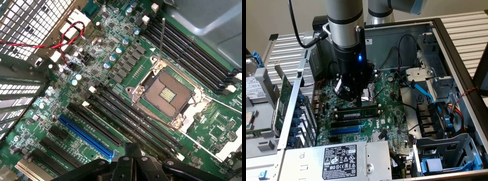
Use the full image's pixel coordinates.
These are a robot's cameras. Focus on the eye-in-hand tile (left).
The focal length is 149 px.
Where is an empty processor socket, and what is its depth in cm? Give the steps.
Location: (166, 94)
Opposite edges: (151, 82), (184, 107)
Size in pixels = sqrt((184 - 151)^2 + (107 - 82)^2) = 41 px
Physical size ≈ 5.9 cm
Depth = focal length * physical size / size in pixels = 149 * 5.9 / 41 = 21.4 cm
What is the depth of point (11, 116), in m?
0.185
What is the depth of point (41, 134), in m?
0.210
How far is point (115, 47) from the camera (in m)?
0.210
